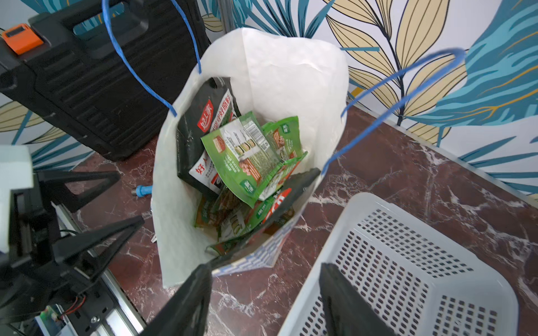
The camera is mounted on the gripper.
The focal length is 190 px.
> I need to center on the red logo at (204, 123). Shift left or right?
Left, as far as I can tell.
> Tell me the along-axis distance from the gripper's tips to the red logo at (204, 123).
About 8.1 inches along the axis.
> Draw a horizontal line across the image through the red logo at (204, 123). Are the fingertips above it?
No.
